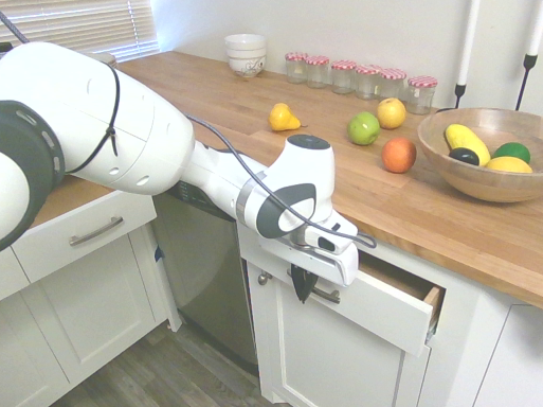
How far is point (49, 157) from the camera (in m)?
0.293
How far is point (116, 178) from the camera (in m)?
0.377
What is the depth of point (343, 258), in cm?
66.6
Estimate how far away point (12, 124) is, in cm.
26.9
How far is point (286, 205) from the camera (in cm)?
56.4
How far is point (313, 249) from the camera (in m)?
0.713
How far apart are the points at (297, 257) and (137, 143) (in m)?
0.437
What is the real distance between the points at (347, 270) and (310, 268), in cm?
8.6
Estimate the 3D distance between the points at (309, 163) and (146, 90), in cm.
27.6
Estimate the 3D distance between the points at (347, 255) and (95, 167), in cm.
42.6
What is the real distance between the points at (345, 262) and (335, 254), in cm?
2.1
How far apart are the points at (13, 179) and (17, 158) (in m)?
0.014
